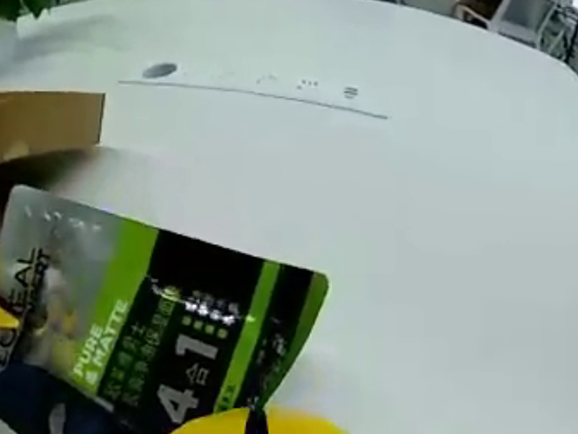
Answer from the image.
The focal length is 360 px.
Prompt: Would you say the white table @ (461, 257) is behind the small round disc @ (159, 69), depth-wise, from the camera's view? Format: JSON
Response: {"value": false}

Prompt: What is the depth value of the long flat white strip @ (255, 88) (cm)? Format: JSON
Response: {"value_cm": 33.5}

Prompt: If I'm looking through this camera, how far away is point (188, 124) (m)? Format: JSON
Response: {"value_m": 0.285}

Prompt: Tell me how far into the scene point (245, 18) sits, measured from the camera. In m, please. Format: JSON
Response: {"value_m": 0.543}

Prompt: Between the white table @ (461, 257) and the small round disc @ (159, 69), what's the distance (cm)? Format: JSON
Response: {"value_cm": 36.3}

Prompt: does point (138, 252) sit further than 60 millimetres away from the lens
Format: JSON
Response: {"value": true}

